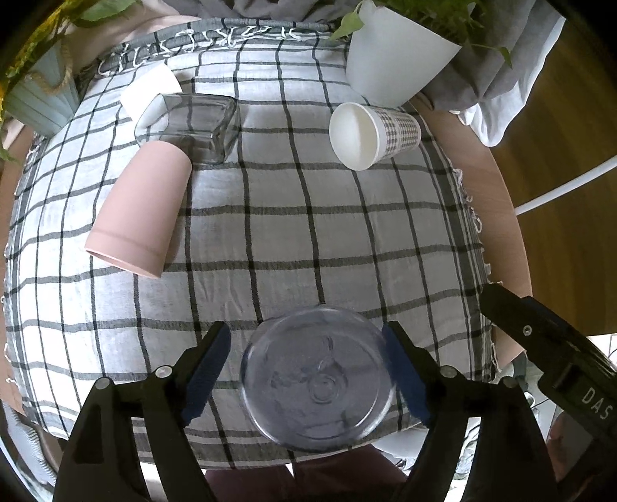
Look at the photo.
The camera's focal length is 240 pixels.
Distance of the small white cup near x=149, y=93 from the lens? Use centimeters. 16.6
Estimate the camera's range to the pink cup near x=143, y=212. Use centimeters. 14.2
depth from camera for the spot at x=117, y=152
Use centimeters. 19.8
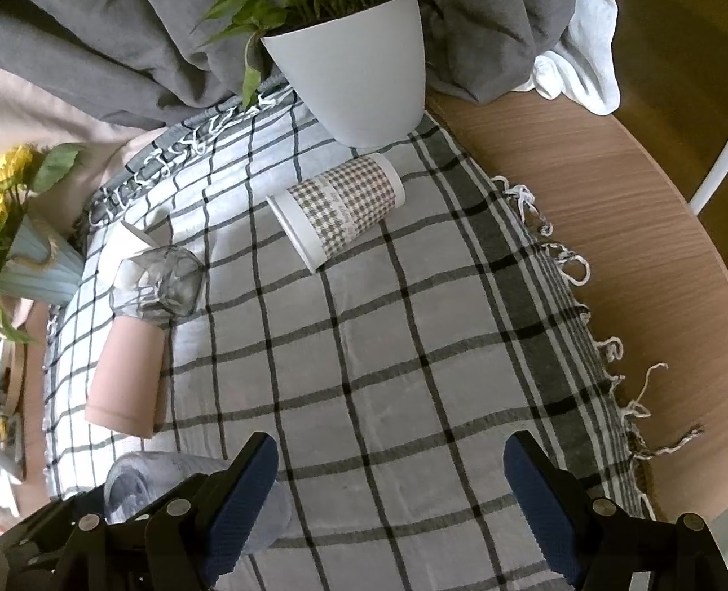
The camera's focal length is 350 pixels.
Distance of the spot at x=234, y=230 from the lens? Use centimeters. 34.8
Estimate the camera's range to the spot at x=245, y=199. Use centimeters. 36.4
depth from camera for the spot at x=621, y=382
Use centimeters. 18.4
